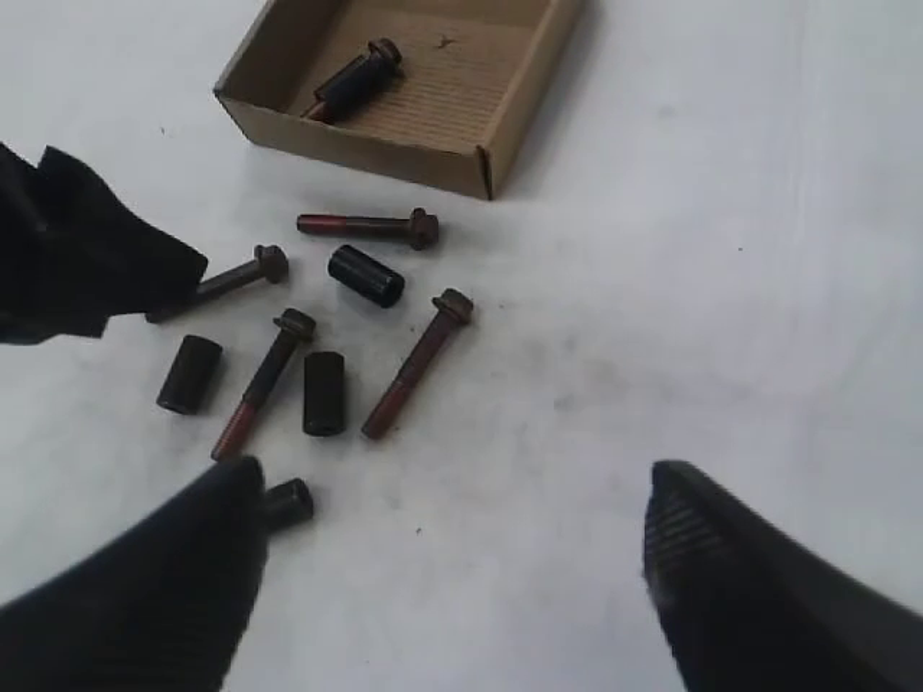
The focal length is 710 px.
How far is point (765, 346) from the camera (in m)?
0.291
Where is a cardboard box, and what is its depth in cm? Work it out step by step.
Position in the image: (359, 146)
Opposite edges: (218, 100), (541, 100)
Span in pixels = 541 - 218 = 323 px
Real span ≈ 16.2 cm
Distance from the camera = focal length · real span / span in pixels = 710 · 16.2 / 323 = 35.6 cm
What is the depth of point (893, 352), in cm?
28.1
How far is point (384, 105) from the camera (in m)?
0.383
